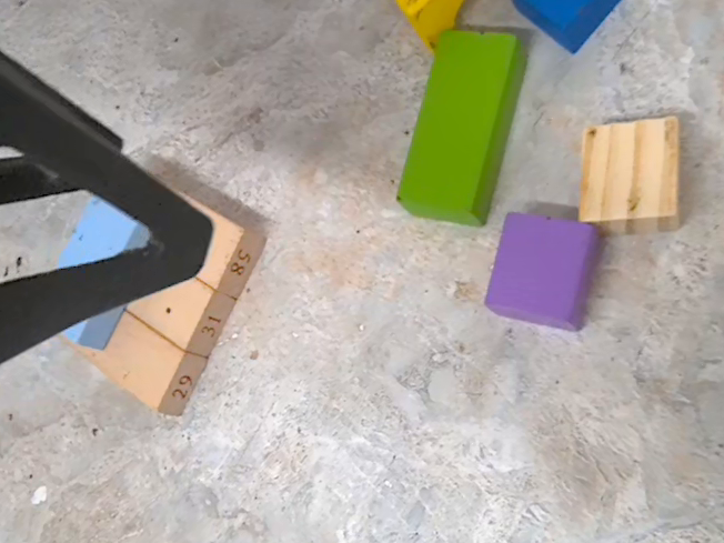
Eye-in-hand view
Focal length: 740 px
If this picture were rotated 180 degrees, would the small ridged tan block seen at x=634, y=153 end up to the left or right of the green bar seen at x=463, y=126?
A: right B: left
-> B: left
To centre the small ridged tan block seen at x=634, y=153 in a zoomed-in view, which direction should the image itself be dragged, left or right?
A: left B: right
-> A: left
